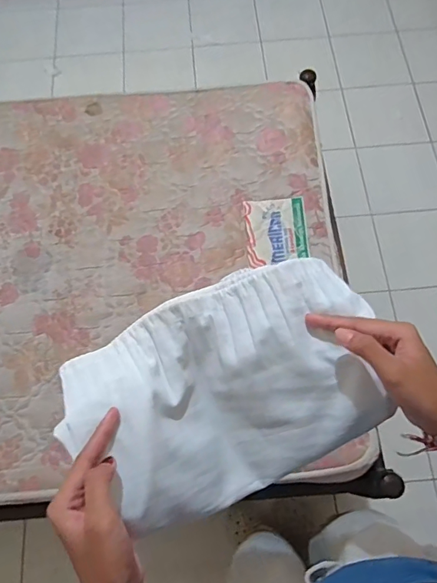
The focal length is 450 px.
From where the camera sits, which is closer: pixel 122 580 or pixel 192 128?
pixel 122 580

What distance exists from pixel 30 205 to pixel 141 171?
0.921 feet

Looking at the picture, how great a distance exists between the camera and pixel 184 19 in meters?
1.999

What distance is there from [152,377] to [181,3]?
2124mm

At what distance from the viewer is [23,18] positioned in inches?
79.01

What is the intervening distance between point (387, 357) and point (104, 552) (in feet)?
0.822

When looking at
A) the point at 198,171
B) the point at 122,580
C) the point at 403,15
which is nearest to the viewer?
the point at 122,580

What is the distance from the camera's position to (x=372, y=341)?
357 mm

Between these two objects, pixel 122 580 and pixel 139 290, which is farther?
pixel 139 290

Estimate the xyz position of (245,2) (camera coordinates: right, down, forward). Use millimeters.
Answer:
(120, -1300, 2027)

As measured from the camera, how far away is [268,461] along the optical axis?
440mm

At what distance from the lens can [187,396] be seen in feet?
1.387

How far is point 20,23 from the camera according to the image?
6.569 ft

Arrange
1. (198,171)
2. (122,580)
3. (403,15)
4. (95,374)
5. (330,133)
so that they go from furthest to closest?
(403,15), (330,133), (198,171), (95,374), (122,580)

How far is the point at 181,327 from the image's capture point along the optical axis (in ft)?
1.380

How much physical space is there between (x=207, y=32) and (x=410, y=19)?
920 millimetres

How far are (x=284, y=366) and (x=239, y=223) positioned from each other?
68.5cm

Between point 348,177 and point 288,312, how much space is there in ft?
4.954

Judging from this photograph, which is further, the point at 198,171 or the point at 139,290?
the point at 198,171

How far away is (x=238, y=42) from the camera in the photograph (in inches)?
76.52

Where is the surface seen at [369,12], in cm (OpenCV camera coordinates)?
(68.5, -126.7, 204.8)

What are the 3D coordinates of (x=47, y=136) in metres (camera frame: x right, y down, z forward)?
(-0.441, -0.398, 1.163)

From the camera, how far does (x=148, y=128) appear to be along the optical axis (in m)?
1.175
